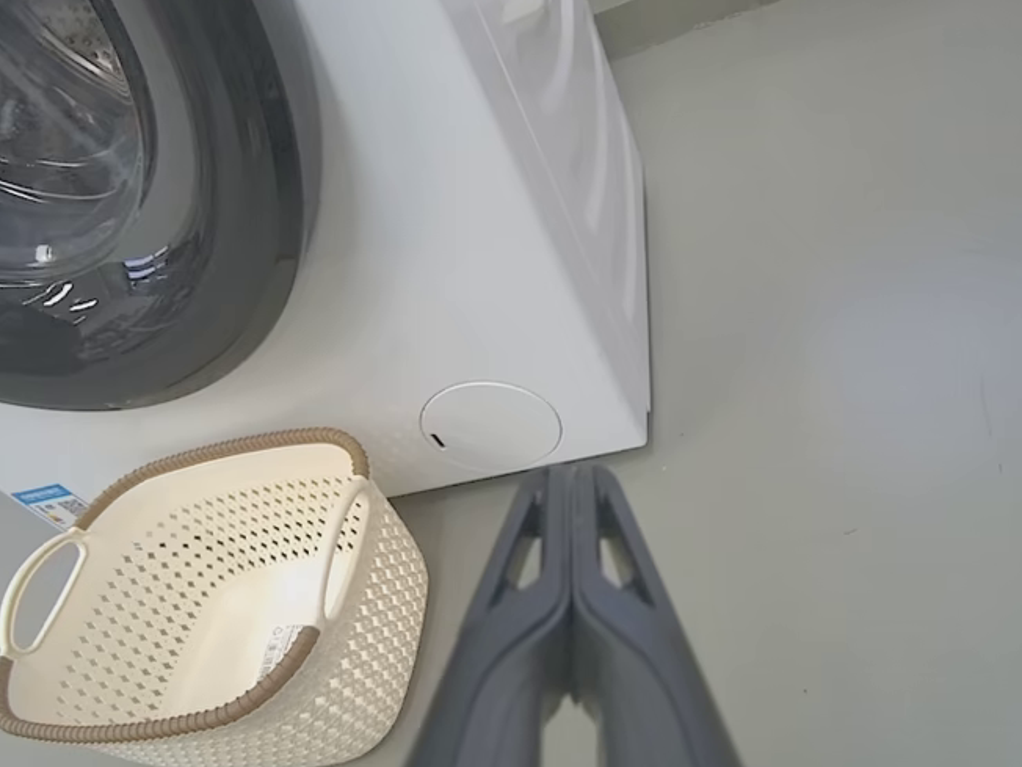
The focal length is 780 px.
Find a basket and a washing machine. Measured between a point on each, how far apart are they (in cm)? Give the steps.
Basket: at (221, 651), depth ≈ 63.8 cm
Washing machine: at (88, 91), depth ≈ 41.0 cm
Offset in the image plane ≈ 38.5 cm
Depth offset = 63.8 - 41.0 = 22.8 cm
Distance = sqrt(offset in the image plane^2 + depth offset^2) = sqrt(38.5^2 + 22.8^2) = 44.7 cm
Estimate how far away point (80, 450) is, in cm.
62.8
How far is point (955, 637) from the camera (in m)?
0.42
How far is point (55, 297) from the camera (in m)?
0.48
